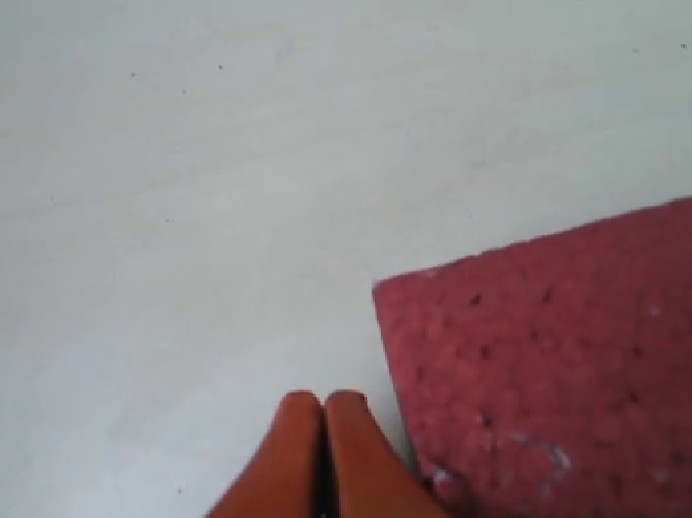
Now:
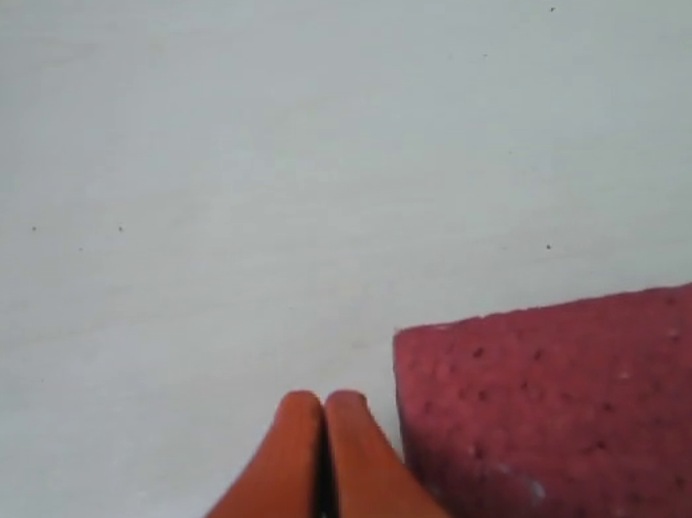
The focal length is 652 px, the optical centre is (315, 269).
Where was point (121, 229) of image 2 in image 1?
[218, 70]
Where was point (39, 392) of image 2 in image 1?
[163, 233]
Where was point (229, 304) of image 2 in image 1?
[338, 137]
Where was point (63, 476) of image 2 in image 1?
[199, 307]
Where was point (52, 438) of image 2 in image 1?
[183, 274]
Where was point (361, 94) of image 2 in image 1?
out of view
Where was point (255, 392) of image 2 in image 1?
[375, 219]
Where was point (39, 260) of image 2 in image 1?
[141, 109]
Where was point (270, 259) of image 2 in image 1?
[376, 88]
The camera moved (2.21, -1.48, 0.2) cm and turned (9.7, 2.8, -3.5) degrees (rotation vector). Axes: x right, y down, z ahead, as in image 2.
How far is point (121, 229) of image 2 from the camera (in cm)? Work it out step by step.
Match in image 1: (218, 70)
Lens distortion: small
With the camera's turn undone = (218, 70) rotated by (-9.7, -2.8, 3.5) degrees = (198, 178)
Disparity in x = 198 − 121 = 77 px
Pixels from centre = 198 − 315 = -117 px
Depth = (focal length × move right − pixels from centre × move ahead) / disparity = (652 × 2.21 − (-117) × 0.2) / 77 = (1440.92 − (-23.4)) / 77 = 1464.32 / 77 = 19.0 cm
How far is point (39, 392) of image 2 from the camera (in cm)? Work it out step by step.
Match in image 1: (163, 233)
Lens distortion: small
With the camera's turn undone = (163, 233) rotated by (-9.7, -2.8, 3.5) degrees = (127, 334)
Disparity in x = 127 − 39 = 88 px
Pixels from centre = 127 − 315 = -188 px
Depth = (focal length × move right − pixels from centre × move ahead) / disparity = (652 × 2.21 − (-188) × 0.2) / 88 = (1440.92 − (-37.6)) / 88 = 1478.52 / 88 = 16.8 cm
